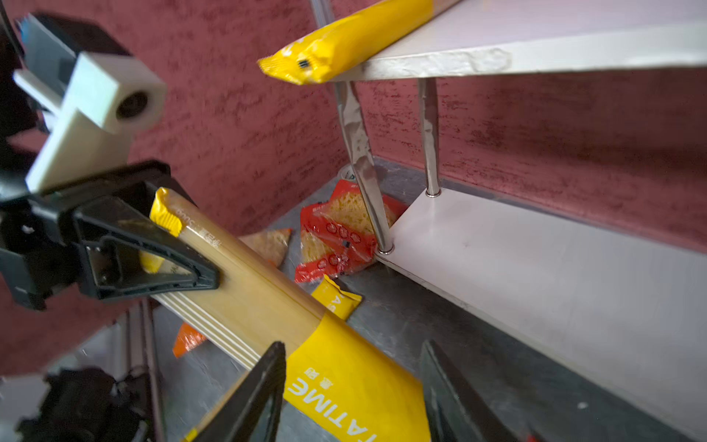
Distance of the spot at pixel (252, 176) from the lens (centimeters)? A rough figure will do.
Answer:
69 cm
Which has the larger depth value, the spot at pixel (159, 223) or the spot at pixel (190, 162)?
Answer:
the spot at pixel (190, 162)
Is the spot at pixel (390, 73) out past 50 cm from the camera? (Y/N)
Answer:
N
